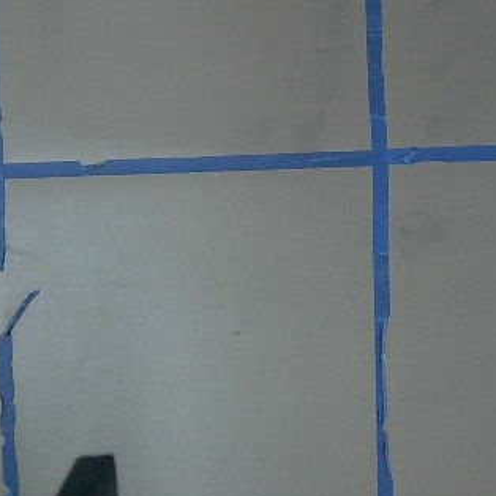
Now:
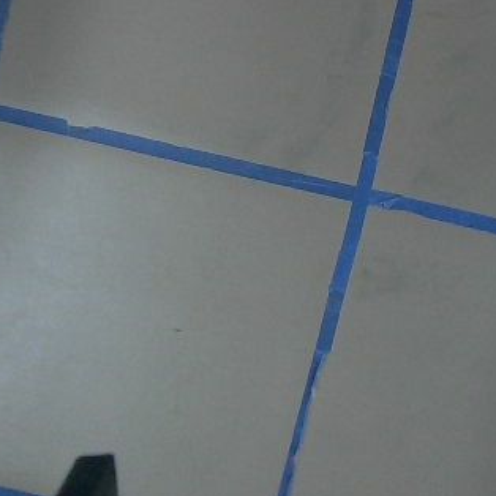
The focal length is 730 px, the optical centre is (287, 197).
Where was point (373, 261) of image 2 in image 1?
[408, 217]
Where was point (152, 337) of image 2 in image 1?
[216, 346]
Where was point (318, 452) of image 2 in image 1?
[404, 415]
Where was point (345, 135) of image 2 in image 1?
[348, 103]
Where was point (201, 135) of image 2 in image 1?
[211, 140]
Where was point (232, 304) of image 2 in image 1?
[284, 294]
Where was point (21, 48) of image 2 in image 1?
[19, 104]
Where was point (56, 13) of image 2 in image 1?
[43, 62]
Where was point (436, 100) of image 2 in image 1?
[428, 45]
